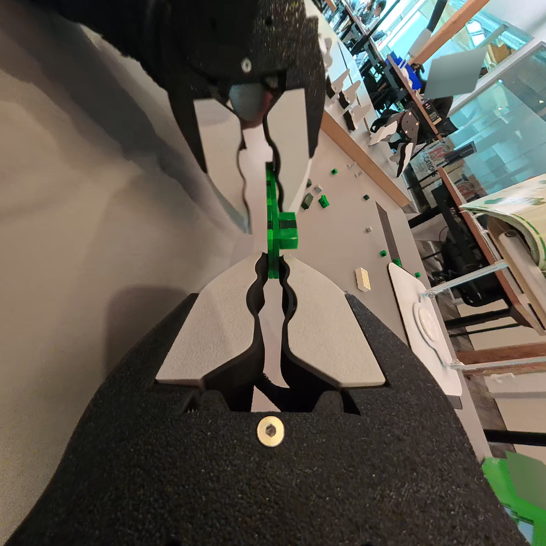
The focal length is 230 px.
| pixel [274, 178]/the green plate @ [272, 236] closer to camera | the green plate @ [272, 236] |
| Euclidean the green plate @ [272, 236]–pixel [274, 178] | 60 mm |
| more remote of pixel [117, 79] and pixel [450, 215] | pixel [450, 215] |
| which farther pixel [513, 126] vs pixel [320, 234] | pixel [513, 126] |
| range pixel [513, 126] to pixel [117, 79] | 5648 mm |
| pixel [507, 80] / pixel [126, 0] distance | 6399 mm |
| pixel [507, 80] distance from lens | 3920 mm |
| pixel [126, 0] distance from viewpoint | 145 mm |
